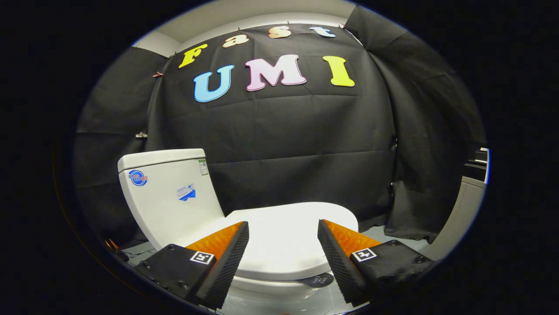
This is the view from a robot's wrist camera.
What's the depth of point (240, 68) in this frame?
A. 71 cm
B. 99 cm
C. 139 cm
-> A. 71 cm
At what distance from the camera does the white tank at (170, 197) appear?
A. 30 cm
B. 17 cm
C. 10 cm
-> A. 30 cm
Please report the distance between the lens and point (249, 203).
A. 42 cm
B. 150 cm
C. 283 cm
D. 79 cm
-> D. 79 cm
